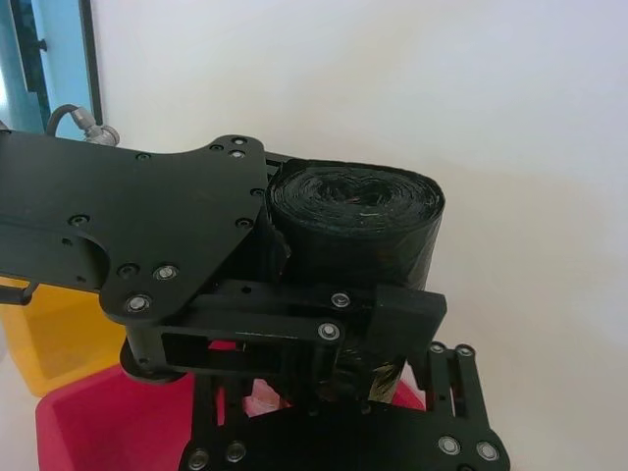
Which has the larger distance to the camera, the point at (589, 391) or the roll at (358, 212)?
the point at (589, 391)
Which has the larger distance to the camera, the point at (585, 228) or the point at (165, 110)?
the point at (165, 110)
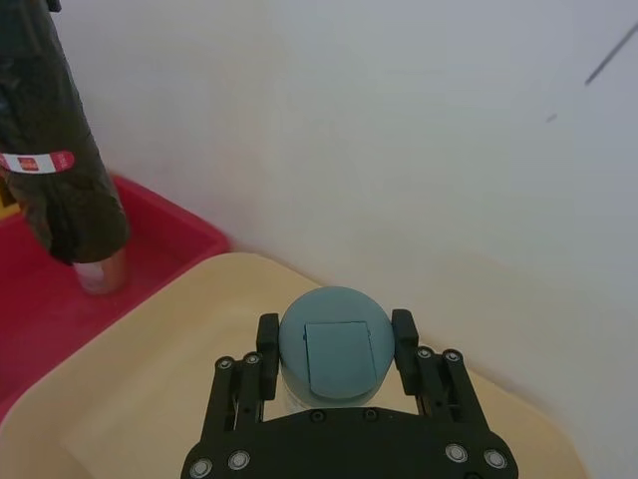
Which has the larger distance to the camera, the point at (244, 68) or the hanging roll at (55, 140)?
the point at (244, 68)
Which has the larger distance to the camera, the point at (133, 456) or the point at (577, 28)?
the point at (133, 456)
